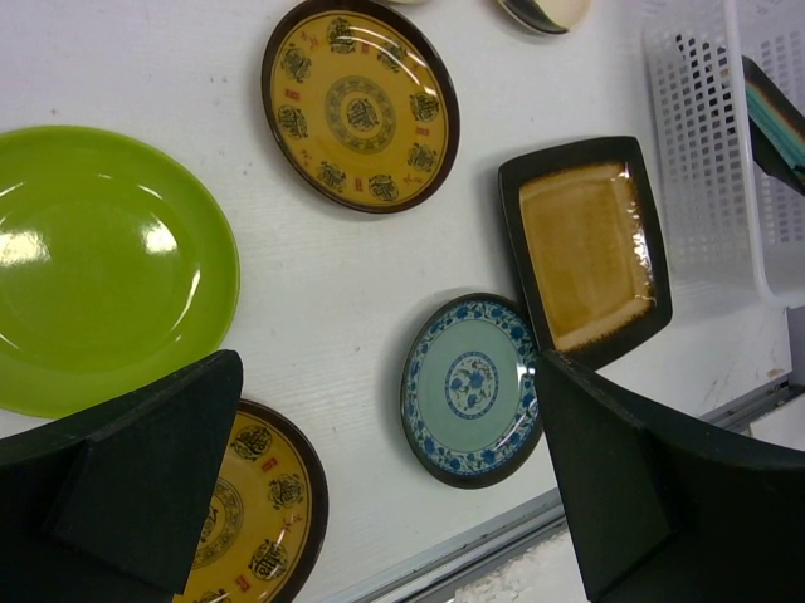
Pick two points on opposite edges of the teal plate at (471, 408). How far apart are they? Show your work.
Actual size ≈ 14.6 cm
Edge pixels: (464, 297), (474, 488)
Size in the image = √((474 − 464)² + (488 − 297)²) = 191 px
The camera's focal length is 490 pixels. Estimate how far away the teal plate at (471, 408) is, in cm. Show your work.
Distance = focal length × actual size ÷ size in the image = 490 × 14.6 ÷ 191 = 37.5 cm
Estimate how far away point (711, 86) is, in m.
0.451
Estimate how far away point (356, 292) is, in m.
0.344
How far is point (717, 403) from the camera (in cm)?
58.3
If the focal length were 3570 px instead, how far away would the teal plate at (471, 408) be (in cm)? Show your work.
Distance = focal length × actual size ÷ size in the image = 3570 × 14.6 ÷ 191 = 272.9 cm
